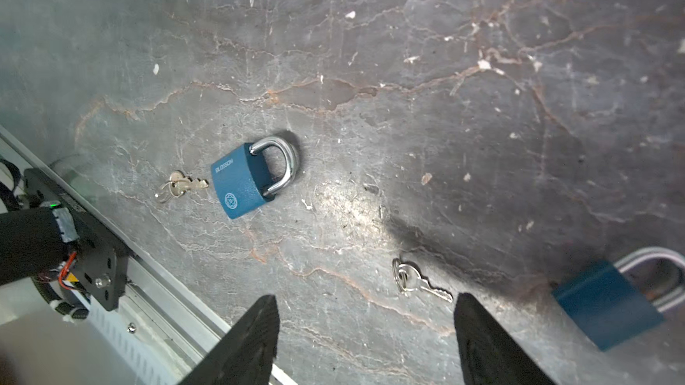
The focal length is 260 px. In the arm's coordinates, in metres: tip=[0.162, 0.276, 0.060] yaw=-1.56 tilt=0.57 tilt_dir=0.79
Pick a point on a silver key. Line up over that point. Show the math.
Silver key: pixel (406, 272)
Where the gripper would land: (402, 259)
Offset right in the picture ≈ 0.002 m
Offset up in the picture ≈ -0.007 m
Picture right, in the arm's axes = (cos(yaw), sin(yaw)) = (cos(-1.56), sin(-1.56)) = (0.011, -1.000)
Picture up, in the arm's axes = (-sin(yaw), cos(yaw)) = (1.000, 0.011)
Move = offset right × picture right + offset up × picture up = 0.002 × (0.011, -1.000) + (-0.007) × (1.000, 0.011) = (-0.007, -0.002) m
Goal = tip + move = (0.162, 0.276) + (-0.007, -0.002) = (0.155, 0.274) m
Length of the move = √((-0.007)² + (-0.002)²) = 0.007 m
Lined up before the move (within 0.02 m)? 0.007 < 0.02, so yes
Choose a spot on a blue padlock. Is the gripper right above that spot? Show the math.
Blue padlock: pixel (608, 308)
Where the gripper would land: (402, 259)
Offset right in the picture ≈ 0.082 m
Offset up in the picture ≈ 0.000 m
Picture right, in the arm's axes = (cos(yaw), sin(yaw)) = (cos(-1.56), sin(-1.56)) = (0.011, -1.000)
Picture up, in the arm's axes = (-sin(yaw), cos(yaw)) = (1.000, 0.011)
Move = offset right × picture right + offset up × picture up = 0.082 × (0.011, -1.000) + 0.000 × (1.000, 0.011) = (0.001, -0.082) m
Goal = tip + move = (0.162, 0.276) + (0.001, -0.082) = (0.163, 0.194) m
Length of the move = √(0.001² + (-0.082)²) = 0.082 m
Lined up (within 0.02 m)? 0.082 ≥ 0.02, so no
